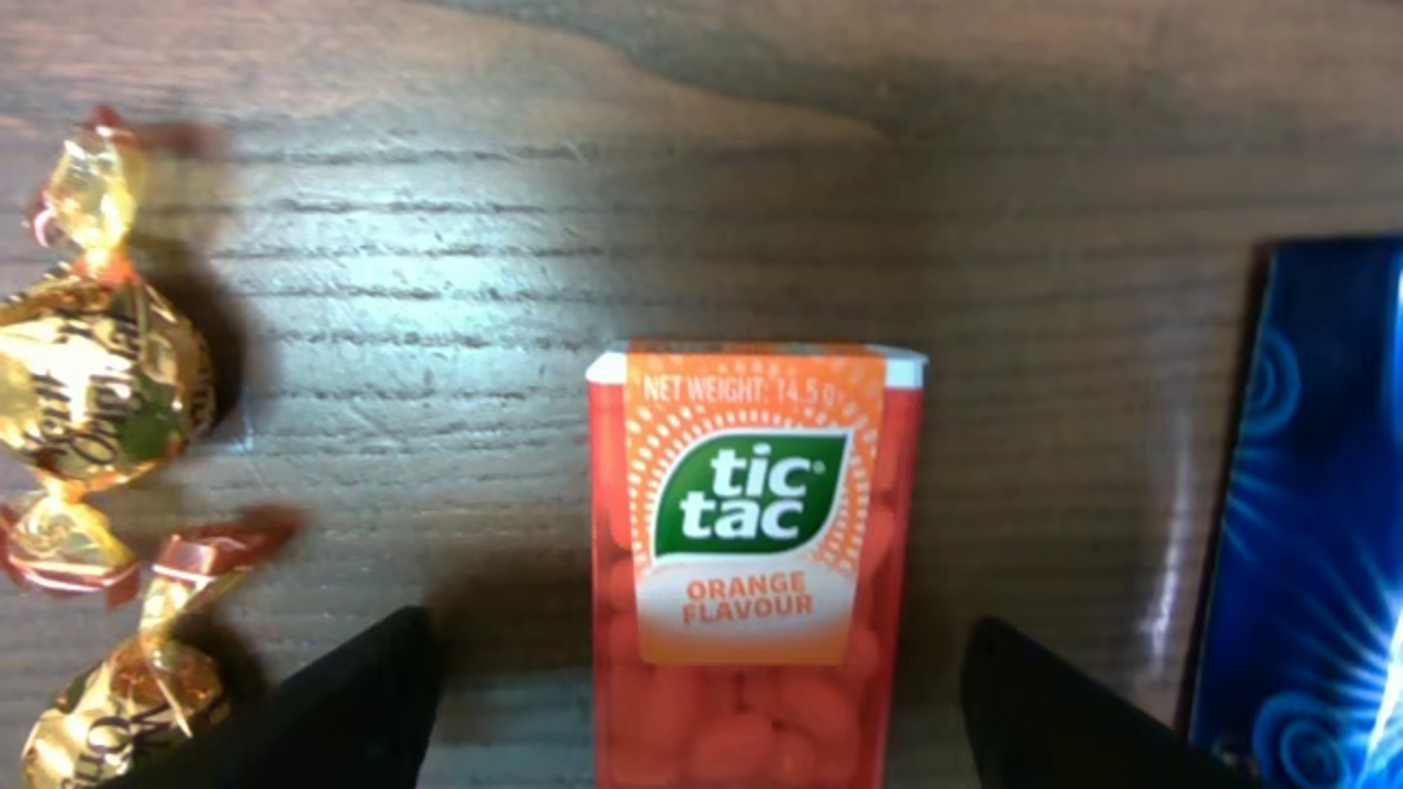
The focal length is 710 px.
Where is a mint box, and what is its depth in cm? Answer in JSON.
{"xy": [755, 546], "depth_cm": 7.9}
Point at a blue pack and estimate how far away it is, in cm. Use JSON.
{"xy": [1316, 527], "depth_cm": 8.3}
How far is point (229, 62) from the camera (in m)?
0.09
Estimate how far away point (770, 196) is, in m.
0.09
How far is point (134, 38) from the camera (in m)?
0.08
